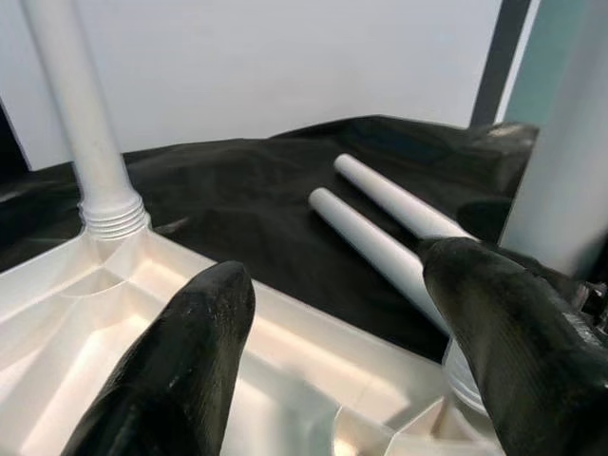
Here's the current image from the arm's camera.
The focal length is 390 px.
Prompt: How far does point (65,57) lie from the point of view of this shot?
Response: 20.5 cm.

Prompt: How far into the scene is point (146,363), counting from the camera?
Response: 6.0 cm.

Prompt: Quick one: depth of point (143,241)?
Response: 26.0 cm.

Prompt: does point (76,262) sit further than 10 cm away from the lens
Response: Yep.

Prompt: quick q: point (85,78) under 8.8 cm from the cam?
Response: Nope.

